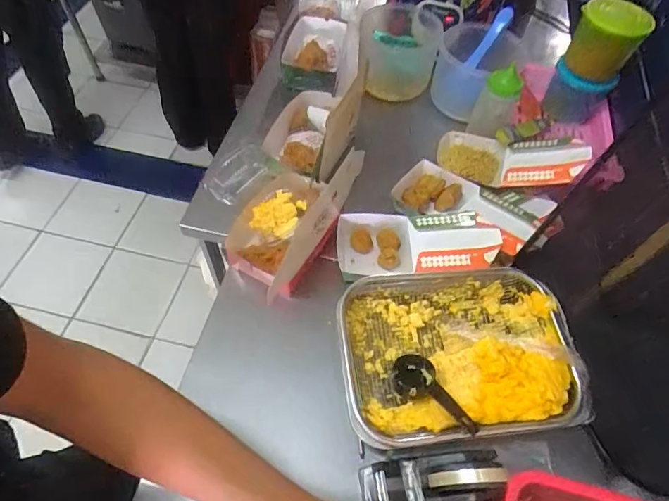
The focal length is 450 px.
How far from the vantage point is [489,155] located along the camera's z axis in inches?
32.27

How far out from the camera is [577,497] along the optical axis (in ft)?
1.564

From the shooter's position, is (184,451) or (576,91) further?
(576,91)

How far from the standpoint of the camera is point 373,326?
63.2cm

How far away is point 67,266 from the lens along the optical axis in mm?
1578

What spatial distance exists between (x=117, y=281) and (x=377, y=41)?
123.5 centimetres

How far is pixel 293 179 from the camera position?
74.1 centimetres

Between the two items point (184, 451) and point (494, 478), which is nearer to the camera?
point (184, 451)

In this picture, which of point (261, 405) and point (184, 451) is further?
point (261, 405)

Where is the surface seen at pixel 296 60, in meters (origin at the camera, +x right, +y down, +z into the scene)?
(-0.074, -0.374, 0.879)

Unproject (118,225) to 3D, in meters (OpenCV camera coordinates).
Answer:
(-0.764, -0.089, 1.580)

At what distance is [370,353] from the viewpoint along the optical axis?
23.70 inches

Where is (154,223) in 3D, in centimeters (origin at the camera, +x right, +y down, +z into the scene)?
(-64.5, -9.7, 160.0)

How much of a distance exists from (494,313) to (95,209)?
144.5cm

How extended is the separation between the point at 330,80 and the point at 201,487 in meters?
0.783

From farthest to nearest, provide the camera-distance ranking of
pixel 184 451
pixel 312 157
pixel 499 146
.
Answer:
pixel 499 146 > pixel 312 157 > pixel 184 451

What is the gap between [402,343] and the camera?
24.73 inches

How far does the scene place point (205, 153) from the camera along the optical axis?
170.7 centimetres

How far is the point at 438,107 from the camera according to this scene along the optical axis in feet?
3.183

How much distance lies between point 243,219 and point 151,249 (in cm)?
99.2

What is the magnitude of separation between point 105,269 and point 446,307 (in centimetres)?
133.1

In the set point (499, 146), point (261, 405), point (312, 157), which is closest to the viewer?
point (261, 405)

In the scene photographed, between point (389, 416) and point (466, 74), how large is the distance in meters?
0.682
